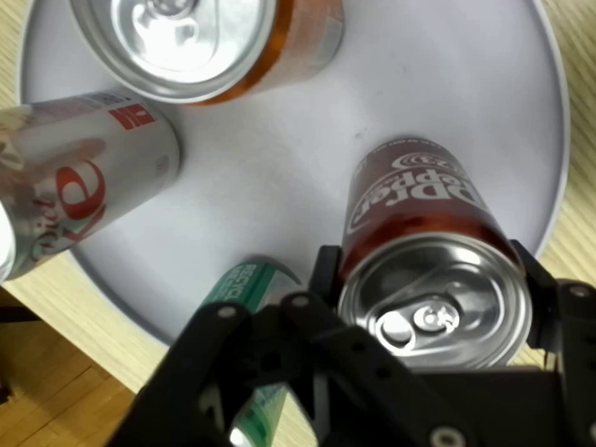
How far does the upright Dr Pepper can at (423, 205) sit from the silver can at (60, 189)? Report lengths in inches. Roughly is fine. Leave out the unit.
5
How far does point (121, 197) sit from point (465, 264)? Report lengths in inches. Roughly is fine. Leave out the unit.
6
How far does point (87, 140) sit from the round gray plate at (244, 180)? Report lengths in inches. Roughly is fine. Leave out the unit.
3
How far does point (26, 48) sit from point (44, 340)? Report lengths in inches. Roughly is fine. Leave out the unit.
55
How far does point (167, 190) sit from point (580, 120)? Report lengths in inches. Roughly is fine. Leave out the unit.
8
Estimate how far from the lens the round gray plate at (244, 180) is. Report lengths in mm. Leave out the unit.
239
